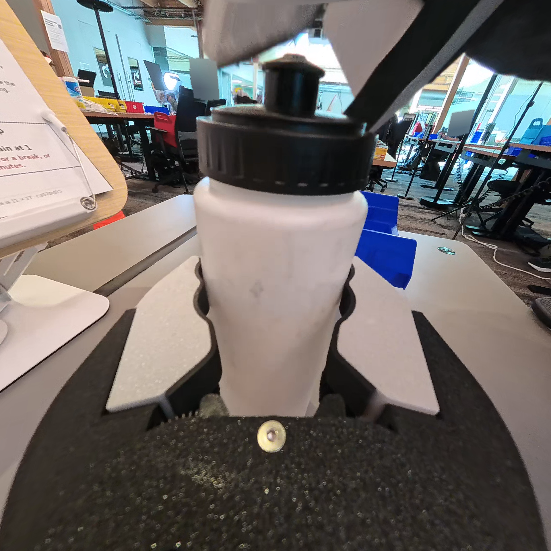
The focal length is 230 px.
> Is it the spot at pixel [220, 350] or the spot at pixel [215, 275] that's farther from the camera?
the spot at pixel [220, 350]
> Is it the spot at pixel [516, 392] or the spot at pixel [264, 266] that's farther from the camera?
the spot at pixel [516, 392]
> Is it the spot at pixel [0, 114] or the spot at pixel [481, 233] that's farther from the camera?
the spot at pixel [481, 233]
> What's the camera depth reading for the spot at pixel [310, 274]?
About 3.3 inches.
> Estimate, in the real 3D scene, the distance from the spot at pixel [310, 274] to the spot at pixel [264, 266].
~0.7 inches
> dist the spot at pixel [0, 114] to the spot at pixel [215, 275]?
Looks like 9.7 inches.
